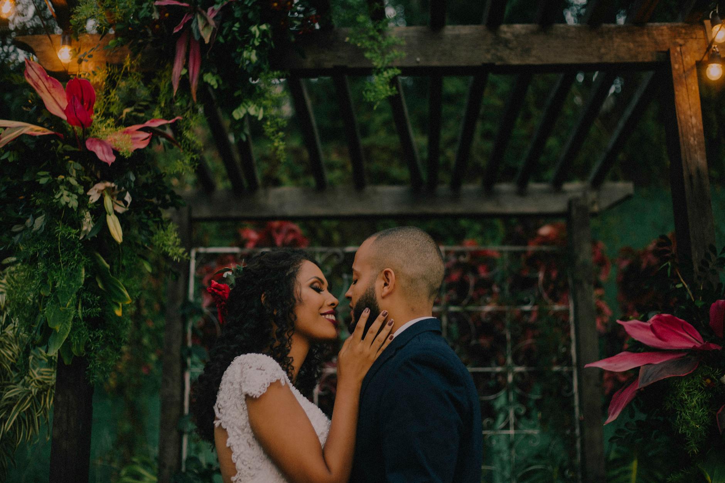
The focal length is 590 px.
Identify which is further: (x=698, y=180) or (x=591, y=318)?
(x=591, y=318)

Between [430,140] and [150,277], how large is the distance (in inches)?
113

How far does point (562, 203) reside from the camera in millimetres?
4465

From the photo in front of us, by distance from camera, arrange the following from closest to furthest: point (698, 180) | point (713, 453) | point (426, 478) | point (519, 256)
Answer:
point (426, 478)
point (713, 453)
point (698, 180)
point (519, 256)

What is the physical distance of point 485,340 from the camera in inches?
188

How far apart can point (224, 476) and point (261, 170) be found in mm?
4868

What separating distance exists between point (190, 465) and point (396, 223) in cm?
348

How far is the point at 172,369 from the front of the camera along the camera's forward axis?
4031 mm

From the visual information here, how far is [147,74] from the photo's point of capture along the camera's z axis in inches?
109

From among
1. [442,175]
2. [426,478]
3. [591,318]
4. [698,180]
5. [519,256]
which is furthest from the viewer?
[442,175]

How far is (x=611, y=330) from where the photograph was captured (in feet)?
17.0

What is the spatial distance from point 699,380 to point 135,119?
259cm

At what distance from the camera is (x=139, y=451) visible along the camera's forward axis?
4.58m

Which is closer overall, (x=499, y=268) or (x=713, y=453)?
(x=713, y=453)

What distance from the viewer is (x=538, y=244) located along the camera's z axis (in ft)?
15.7

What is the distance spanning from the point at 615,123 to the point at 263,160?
4.11m

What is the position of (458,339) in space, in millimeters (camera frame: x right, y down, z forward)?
(788, 799, 4828)

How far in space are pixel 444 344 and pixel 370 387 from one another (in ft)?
0.86

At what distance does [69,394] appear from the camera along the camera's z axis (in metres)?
2.46

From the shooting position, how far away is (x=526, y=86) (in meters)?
3.28

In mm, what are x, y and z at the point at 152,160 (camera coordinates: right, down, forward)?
(-1647, -638, 4625)

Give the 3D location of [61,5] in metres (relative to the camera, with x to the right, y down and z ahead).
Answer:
(-1.33, -1.05, 2.61)

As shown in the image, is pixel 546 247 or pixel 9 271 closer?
pixel 9 271
